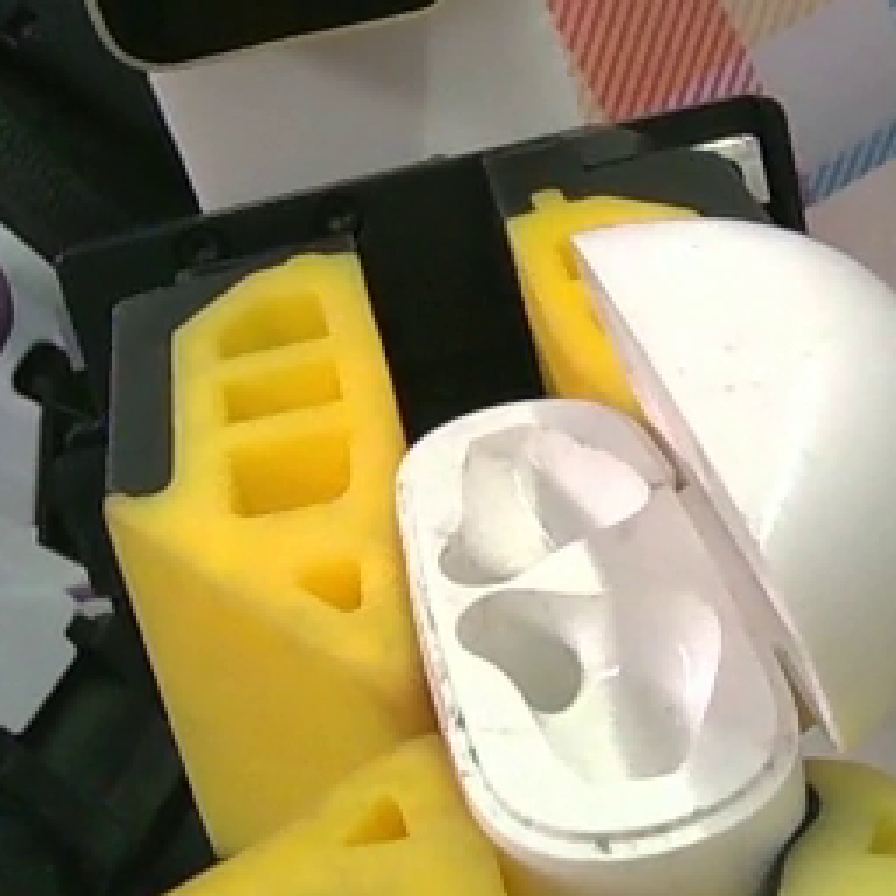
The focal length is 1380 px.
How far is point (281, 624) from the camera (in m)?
0.102
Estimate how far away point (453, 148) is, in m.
0.182
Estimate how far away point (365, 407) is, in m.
0.123
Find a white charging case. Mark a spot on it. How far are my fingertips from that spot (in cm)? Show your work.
Where the fingertips would meet: pixel (639, 852), depth ≈ 9.3 cm
White charging case: pixel (698, 582), depth ≈ 8.6 cm
Ahead = object depth - fingertip depth = 8.6 - 9.3 = -0.7 cm
Right of the fingertips ≈ 0.4 cm
Down from the fingertips ≈ -2.0 cm
Total distance = √(ahead² + right² + down²) = √((-0.7)² + 0.4² + (-2.0)²) = 2.2 cm
